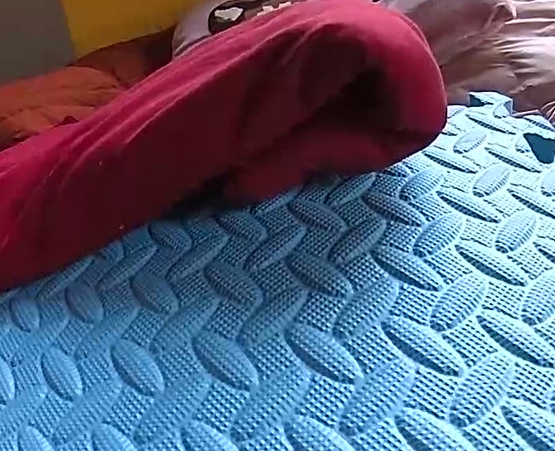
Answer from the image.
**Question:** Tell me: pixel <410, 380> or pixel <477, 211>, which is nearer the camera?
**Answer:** Pixel <410, 380>

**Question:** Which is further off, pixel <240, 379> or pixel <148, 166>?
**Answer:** Pixel <148, 166>

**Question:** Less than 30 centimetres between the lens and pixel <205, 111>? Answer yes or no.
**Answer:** Yes

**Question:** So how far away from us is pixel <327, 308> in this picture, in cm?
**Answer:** 16.7 centimetres

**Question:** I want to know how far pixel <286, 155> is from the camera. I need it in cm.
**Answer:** 20.0 centimetres

